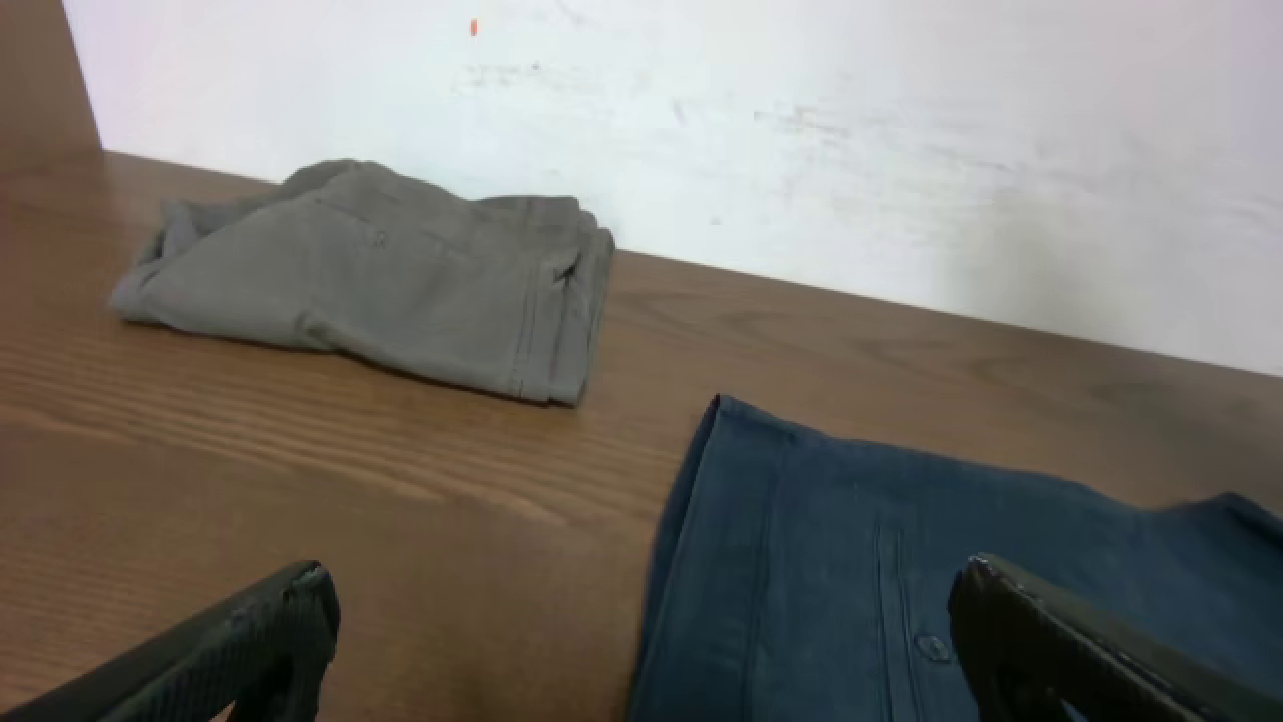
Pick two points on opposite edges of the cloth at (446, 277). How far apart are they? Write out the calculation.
Real span ≈ 28.7 cm
Opposite edges: (167, 221), (599, 308)
Apparent span = √((599 - 167)² + (308 - 221)²) = 441 px
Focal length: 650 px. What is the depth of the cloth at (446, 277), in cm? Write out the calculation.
Depth = focal length × real span / apparent span = 650 × 28.7 / 441 = 42.3 cm
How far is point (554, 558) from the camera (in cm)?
29.7
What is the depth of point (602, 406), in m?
0.400
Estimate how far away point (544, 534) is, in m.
0.307
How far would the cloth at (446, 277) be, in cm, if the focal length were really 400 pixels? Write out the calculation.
Depth = focal length × real span / apparent span = 400 × 28.7 / 441 = 26.0 cm
